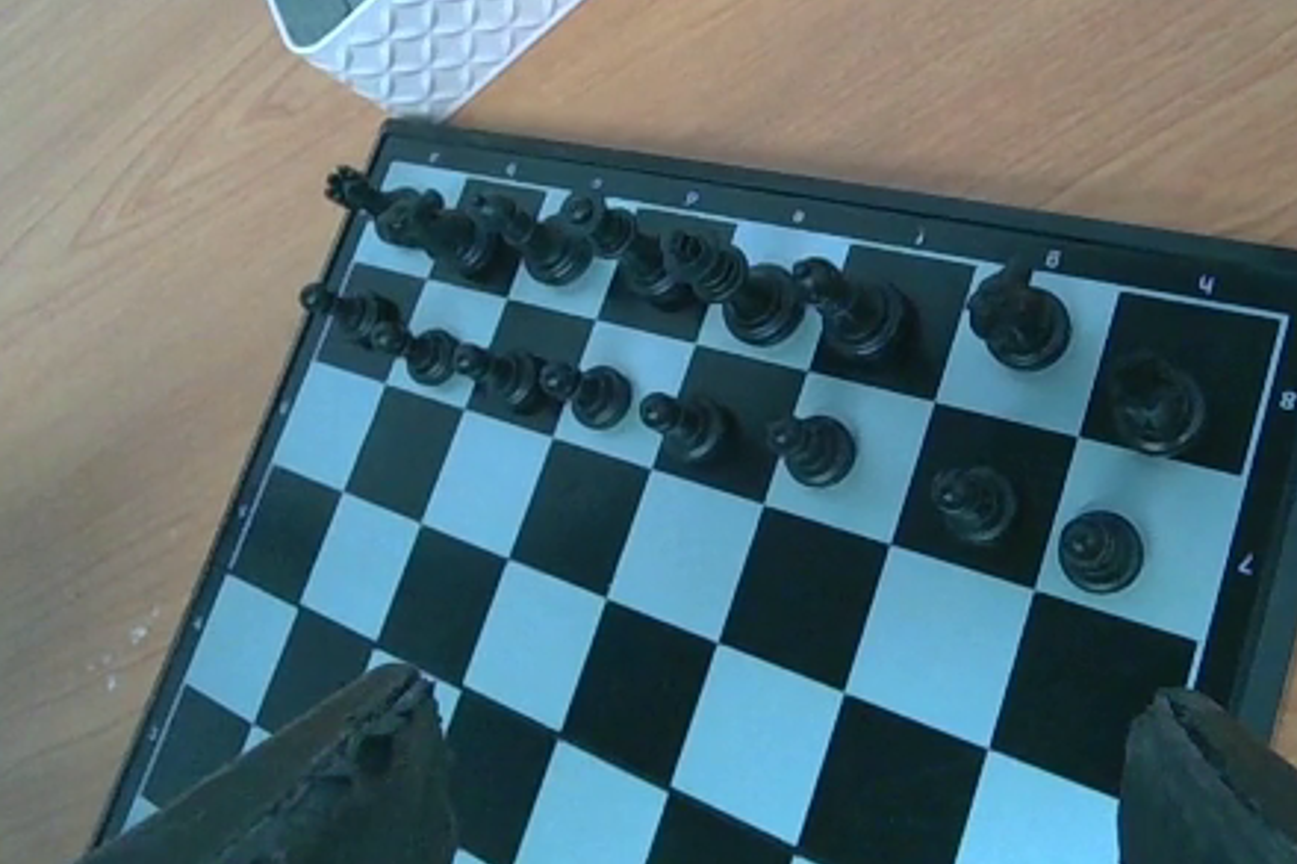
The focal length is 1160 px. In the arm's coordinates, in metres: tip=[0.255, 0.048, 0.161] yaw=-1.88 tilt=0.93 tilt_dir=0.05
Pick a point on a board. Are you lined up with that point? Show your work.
Board: pixel (785, 738)
Where the gripper would land, going straight down: (1141, 748)
Offset right in the picture ≈ -0.068 m
Offset up in the picture ≈ 0.003 m
Picture right, in the arm's axes = (cos(yaw), sin(yaw)) = (cos(-1.88), sin(-1.88)) = (-0.304, -0.953)
Picture up, in the arm's axes = (-sin(yaw), cos(yaw)) = (0.953, -0.304)
Move = offset right * picture right + offset up * picture up = -0.068 * (-0.304, -0.953) + 0.003 * (0.953, -0.304) = (0.024, 0.064) m
Target = tip + move = (0.255, 0.048) + (0.024, 0.064) = (0.279, 0.112) m
Length of the move = sqrt(0.024^2 + 0.064^2) = 0.068 m
Lined up (within 0.02 m)? 0.068 >= 0.02, so no
